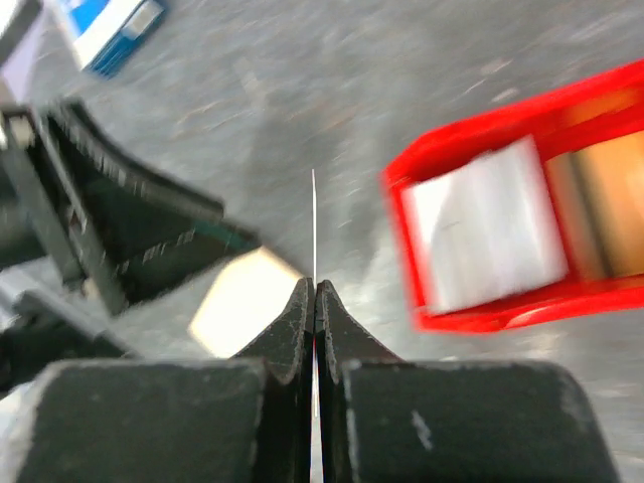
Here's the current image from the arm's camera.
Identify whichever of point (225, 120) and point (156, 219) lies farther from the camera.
point (225, 120)
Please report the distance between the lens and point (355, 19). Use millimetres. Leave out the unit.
344
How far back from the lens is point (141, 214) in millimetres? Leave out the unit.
194
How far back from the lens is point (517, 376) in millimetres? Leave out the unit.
34
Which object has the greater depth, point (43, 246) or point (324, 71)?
point (324, 71)
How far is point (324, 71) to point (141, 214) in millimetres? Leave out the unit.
232
